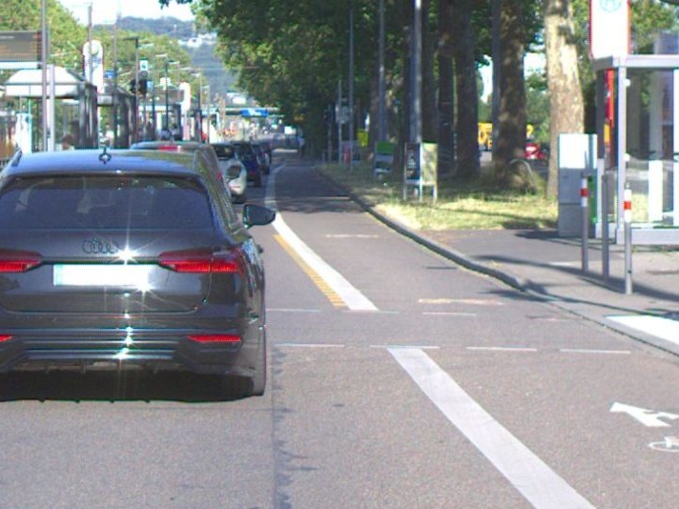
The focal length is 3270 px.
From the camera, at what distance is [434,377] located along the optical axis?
68.6ft

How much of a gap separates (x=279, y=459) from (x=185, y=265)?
7.04 feet

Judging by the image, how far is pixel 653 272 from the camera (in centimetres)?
3687

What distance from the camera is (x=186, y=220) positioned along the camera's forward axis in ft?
58.1

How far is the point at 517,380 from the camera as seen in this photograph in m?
20.7

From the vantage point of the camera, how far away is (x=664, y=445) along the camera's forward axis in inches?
660

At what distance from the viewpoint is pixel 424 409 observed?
1874cm

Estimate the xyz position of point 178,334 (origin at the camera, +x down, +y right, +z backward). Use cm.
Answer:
(43, -87, -1761)

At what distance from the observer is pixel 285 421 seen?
58.6ft

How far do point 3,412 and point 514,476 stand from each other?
394cm

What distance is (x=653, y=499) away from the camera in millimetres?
14397

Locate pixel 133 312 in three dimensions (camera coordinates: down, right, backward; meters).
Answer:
(0.31, -1.11, -17.64)

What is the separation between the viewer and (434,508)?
14.0m

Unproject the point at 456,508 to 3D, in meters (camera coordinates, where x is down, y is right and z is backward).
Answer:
(1.08, 0.50, -14.04)

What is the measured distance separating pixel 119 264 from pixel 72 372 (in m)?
0.65
